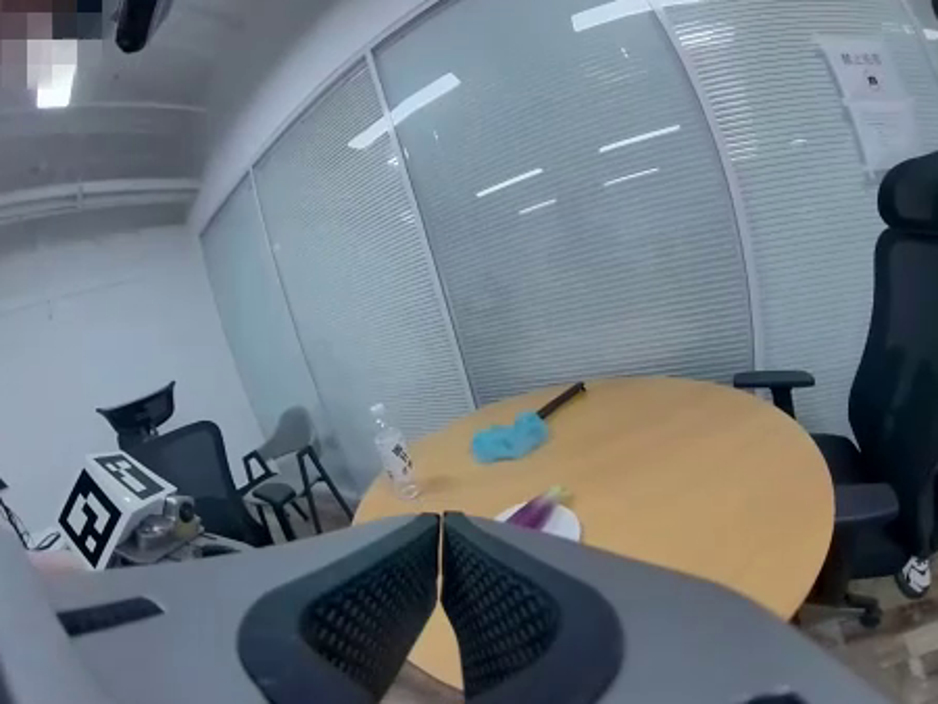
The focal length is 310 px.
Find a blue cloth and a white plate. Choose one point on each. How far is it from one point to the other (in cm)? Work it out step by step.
Blue cloth: at (501, 442), depth ≈ 78.3 cm
White plate: at (561, 523), depth ≈ 46.9 cm
Difference in the image plane ≈ 8.1 cm
Depth difference = 78.3 - 46.9 = 31.4 cm
Straight-line distance = √(difference in the image plane² + depth difference²) = √(8.1² + 31.4²) = 32.4 cm
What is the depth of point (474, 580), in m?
0.082
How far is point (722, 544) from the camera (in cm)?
31.4
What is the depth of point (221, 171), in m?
1.857
